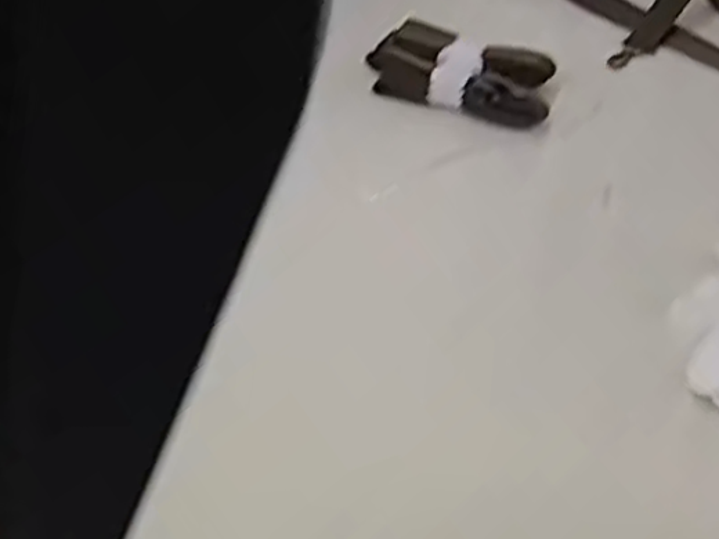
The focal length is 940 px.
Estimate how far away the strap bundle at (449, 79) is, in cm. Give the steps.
Endpoints: (365, 59), (549, 107)
Physical span ≈ 20.3 cm
Span in pixels = √((549 − 365)² + (107 − 59)²) = 190 px
Depth = focal length × physical span ÷ span in pixels = 940 × 20.3 ÷ 190 = 100.4 cm
